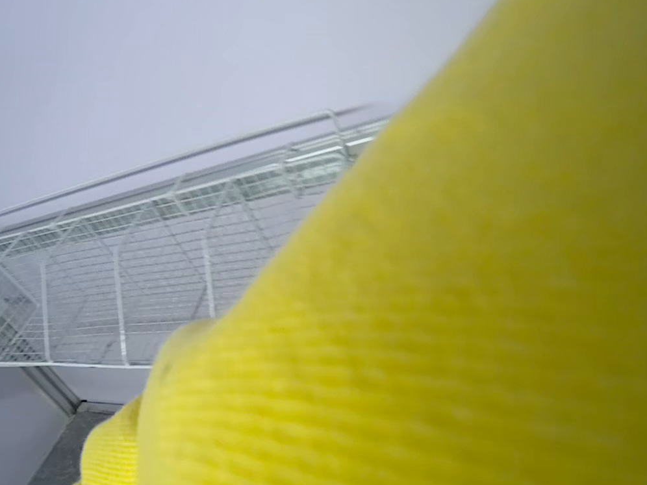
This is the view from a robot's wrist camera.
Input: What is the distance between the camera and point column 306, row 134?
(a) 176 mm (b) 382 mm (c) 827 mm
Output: (b) 382 mm
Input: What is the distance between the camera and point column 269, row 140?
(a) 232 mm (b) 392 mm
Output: (b) 392 mm
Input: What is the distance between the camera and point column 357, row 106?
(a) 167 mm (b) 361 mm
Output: (b) 361 mm
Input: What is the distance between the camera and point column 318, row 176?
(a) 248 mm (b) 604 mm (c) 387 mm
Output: (c) 387 mm
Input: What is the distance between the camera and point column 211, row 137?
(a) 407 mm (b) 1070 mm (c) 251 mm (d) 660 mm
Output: (a) 407 mm
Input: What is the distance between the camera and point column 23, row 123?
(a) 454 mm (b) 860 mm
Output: (a) 454 mm
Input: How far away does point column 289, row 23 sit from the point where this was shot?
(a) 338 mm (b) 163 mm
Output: (a) 338 mm
